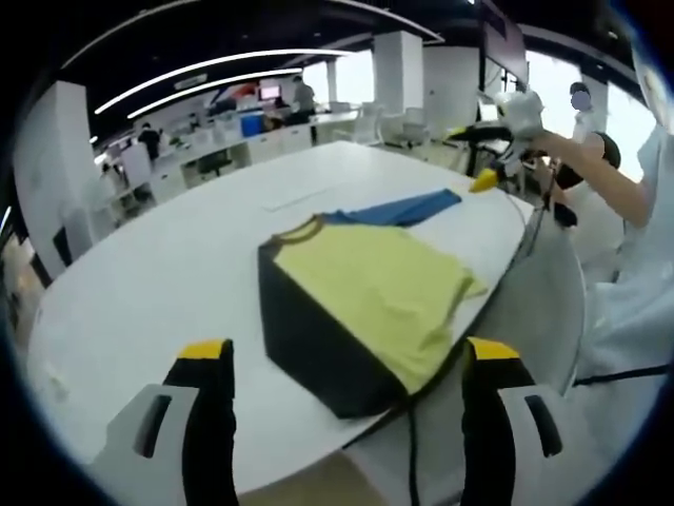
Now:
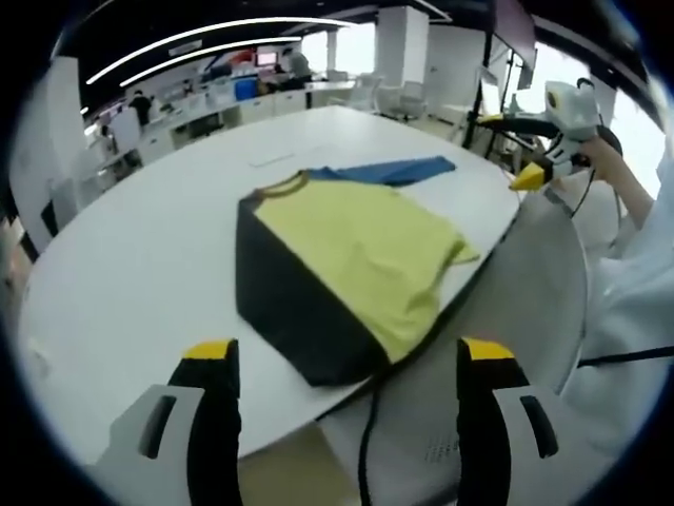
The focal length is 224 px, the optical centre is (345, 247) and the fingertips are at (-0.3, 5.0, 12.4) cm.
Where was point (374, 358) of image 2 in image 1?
[393, 392]
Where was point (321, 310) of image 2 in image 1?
[343, 352]
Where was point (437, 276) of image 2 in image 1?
[448, 313]
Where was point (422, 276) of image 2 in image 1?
[434, 315]
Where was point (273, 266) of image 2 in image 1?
[294, 311]
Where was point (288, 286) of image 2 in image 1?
[311, 331]
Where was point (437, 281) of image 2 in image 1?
[449, 318]
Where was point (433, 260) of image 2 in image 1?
[444, 299]
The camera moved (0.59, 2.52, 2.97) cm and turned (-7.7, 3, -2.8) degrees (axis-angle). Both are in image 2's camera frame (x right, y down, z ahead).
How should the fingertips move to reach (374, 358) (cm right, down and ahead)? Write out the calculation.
Same point in image 1: (393, 392)
Lens distortion: too large to triangulate
Depth by eye ≈ 22.0 cm
Right of the camera ≈ 3.1 cm
Down from the camera ≈ 12.1 cm
Offset = (right, down, depth) - fingertips = (3.1, 12.1, 22.0) - (-0.3, 5.0, 12.4) = (3.4, 7.1, 9.6) cm
If I closed now, would that point be between the fingertips? no
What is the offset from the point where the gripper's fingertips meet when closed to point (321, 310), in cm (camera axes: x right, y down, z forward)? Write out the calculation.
Same point in image 1: (343, 352)
Lens distortion: small
Without the rotation = (343, 352) rotated by (7.7, -3, 2.8) degrees = (327, 317)
Parallax in y = 317 - 310 = 7 px, too small to triangulate
Depth by eye ≈ 25.5 cm
Right of the camera ≈ -2.8 cm
Down from the camera ≈ 7.4 cm
Offset = (right, down, depth) - fingertips = (-2.8, 7.4, 25.5) - (-0.3, 5.0, 12.4) = (-2.5, 2.4, 13.1) cm
If I closed now, would that point be between the fingertips? no
